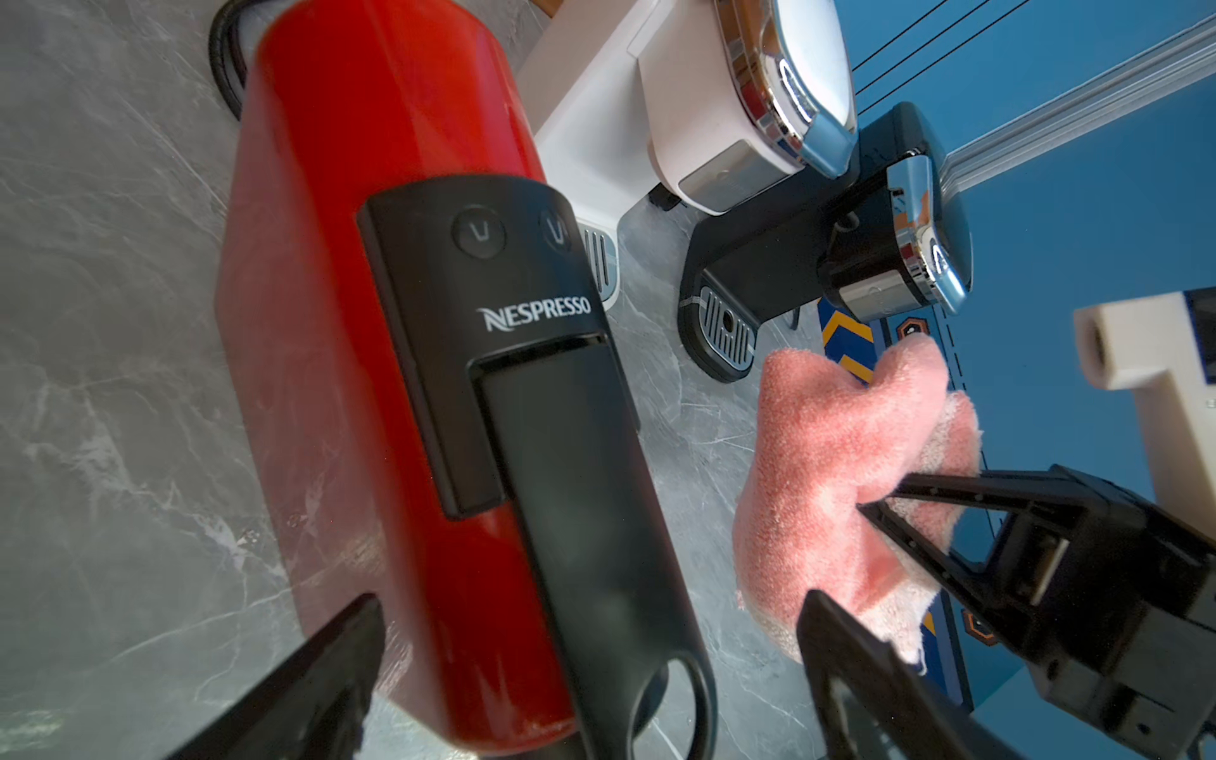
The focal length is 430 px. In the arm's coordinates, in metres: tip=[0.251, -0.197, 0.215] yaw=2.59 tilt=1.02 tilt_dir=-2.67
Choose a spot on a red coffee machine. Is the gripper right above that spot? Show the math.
Red coffee machine: pixel (428, 378)
Spot straight below the gripper: (595, 613)
Offset right in the picture ≈ -0.039 m
Offset up in the picture ≈ 0.046 m
Picture right, in the arm's axes = (cos(yaw), sin(yaw)) = (cos(2.59), sin(2.59)) = (-0.852, 0.524)
Picture up, in the arm's axes = (-sin(yaw), cos(yaw)) = (-0.524, -0.852)
Move = offset right · picture right + offset up · picture up = -0.039 · (-0.852, 0.524) + 0.046 · (-0.524, -0.852) = (0.009, -0.060) m
New position = tip + move = (0.251, -0.197) + (0.009, -0.060) = (0.260, -0.257) m
Distance to move = √(0.009² + (-0.060)²) = 0.061 m
Lined up (within 0.02 m)? 0.061 ≥ 0.02, so no
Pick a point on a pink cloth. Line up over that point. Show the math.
Pink cloth: pixel (846, 436)
Spot straight below the gripper: (595, 613)
Offset right in the picture ≈ 0.138 m
Offset up in the picture ≈ 0.054 m
Picture right, in the arm's axes = (cos(yaw), sin(yaw)) = (cos(2.59), sin(2.59)) = (-0.852, 0.524)
Picture up, in the arm's axes = (-sin(yaw), cos(yaw)) = (-0.524, -0.852)
Move = offset right · picture right + offset up · picture up = 0.138 · (-0.852, 0.524) + 0.054 · (-0.524, -0.852) = (-0.146, 0.026) m
New position = tip + move = (0.251, -0.197) + (-0.146, 0.026) = (0.105, -0.171) m
Distance to move = √((-0.146)² + 0.026²) = 0.148 m
Lined up already (within 0.02 m)? 0.148 ≥ 0.02, so no
